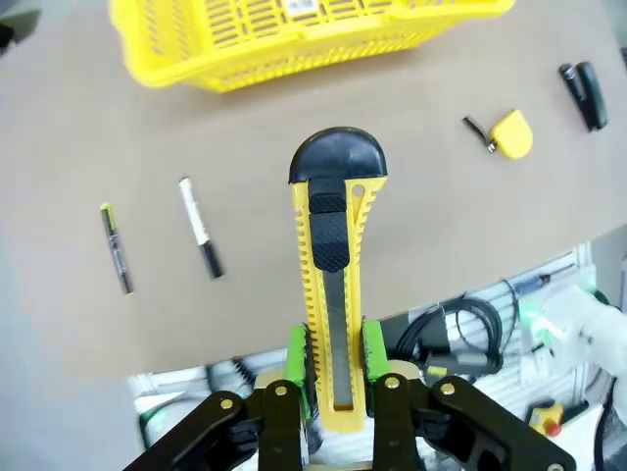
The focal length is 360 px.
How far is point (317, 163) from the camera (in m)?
0.129
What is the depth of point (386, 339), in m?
0.623
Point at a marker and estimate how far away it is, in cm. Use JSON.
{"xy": [210, 255], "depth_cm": 44.8}
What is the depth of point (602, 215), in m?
0.468
